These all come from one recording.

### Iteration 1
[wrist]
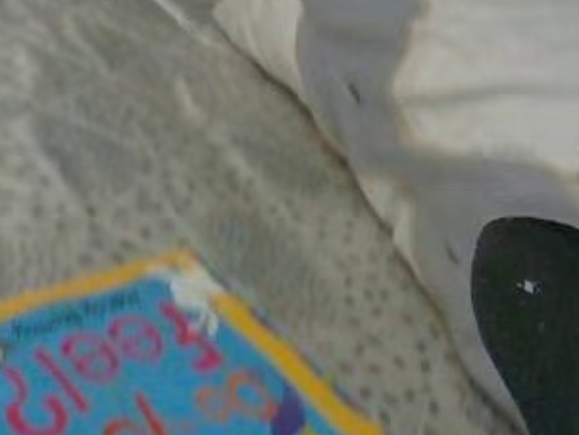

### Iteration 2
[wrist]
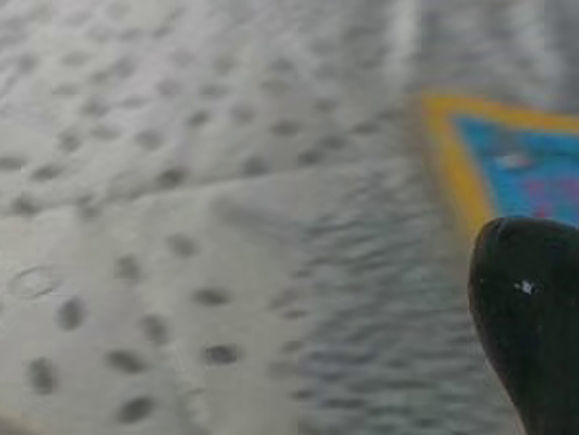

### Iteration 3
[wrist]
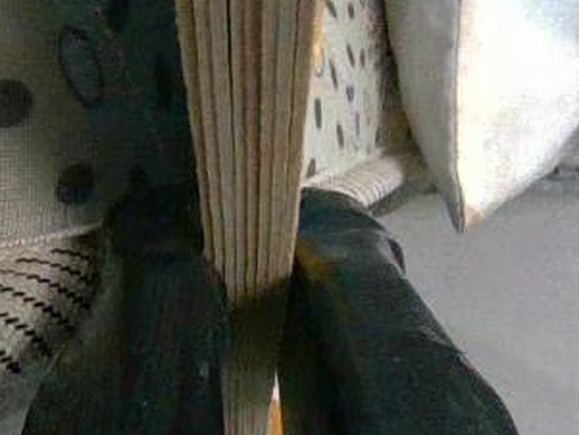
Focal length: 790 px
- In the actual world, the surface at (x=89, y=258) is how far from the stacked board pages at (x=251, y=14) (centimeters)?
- 3.8 centimeters
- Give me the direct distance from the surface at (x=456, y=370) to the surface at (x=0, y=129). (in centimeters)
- 5.2 centimeters
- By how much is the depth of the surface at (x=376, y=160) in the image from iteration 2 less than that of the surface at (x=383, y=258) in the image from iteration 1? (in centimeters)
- 24.6 centimeters
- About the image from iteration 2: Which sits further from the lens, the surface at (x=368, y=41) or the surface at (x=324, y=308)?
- the surface at (x=368, y=41)
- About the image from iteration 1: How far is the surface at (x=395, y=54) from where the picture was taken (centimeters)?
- 52.1 centimeters
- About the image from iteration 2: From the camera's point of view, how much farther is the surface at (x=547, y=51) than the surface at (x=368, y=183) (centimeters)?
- 11.2 centimeters
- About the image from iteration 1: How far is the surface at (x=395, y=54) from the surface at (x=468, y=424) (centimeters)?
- 24.0 centimeters
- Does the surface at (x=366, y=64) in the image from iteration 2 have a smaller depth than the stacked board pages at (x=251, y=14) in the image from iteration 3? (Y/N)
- N
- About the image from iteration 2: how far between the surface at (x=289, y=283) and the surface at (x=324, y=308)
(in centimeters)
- 1.2 centimeters
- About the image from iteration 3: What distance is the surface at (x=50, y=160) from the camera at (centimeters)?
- 8.8 centimeters
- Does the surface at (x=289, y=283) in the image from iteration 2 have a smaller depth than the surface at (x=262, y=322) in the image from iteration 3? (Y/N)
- N
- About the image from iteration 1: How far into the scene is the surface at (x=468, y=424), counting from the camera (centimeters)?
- 40.7 centimeters
